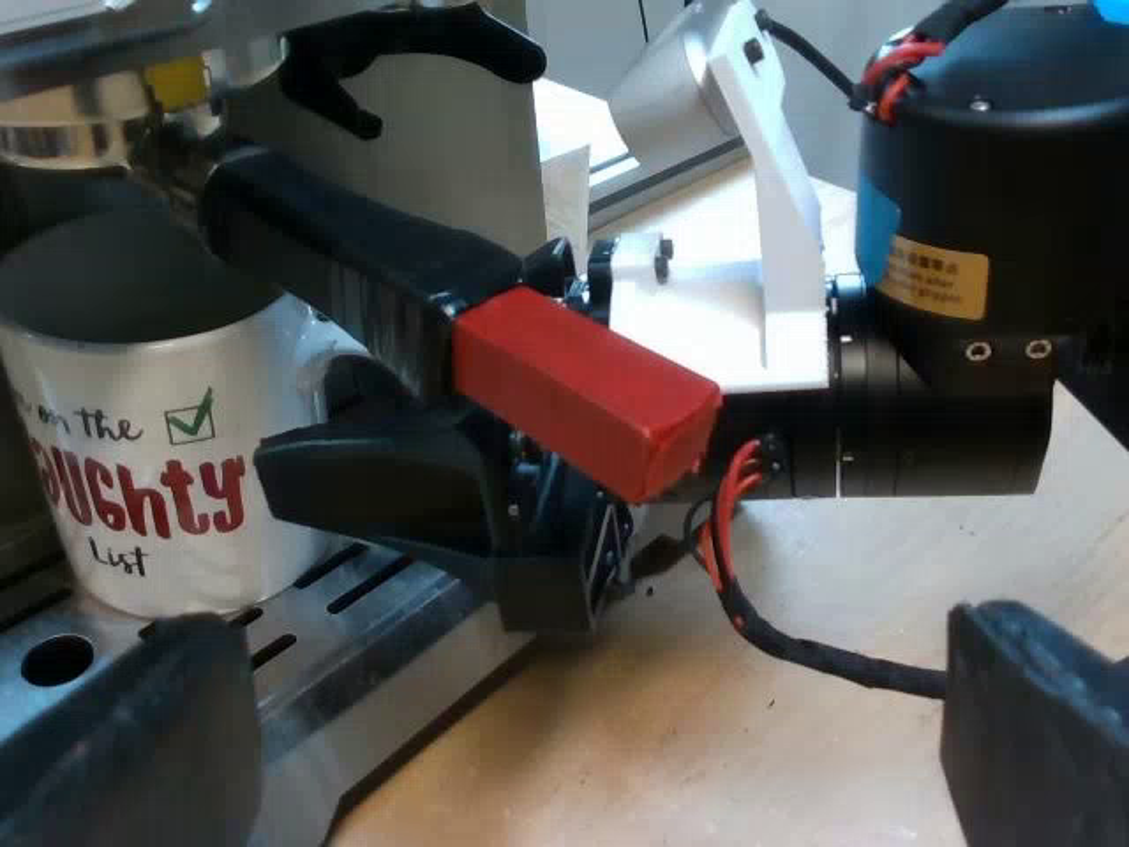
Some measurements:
Robot gripper fingers open to 5 cm: is the red block near (584, 389) narrow enough to fit between them? Answer yes or no.
Answer:
yes
Which direction, right or left, gets the red block near (584, 389) over to the white mug?
Answer:
left
Destination is the white mug. Moving the red block near (584, 389) there: closer to the camera or farther from the camera?
Answer:
farther
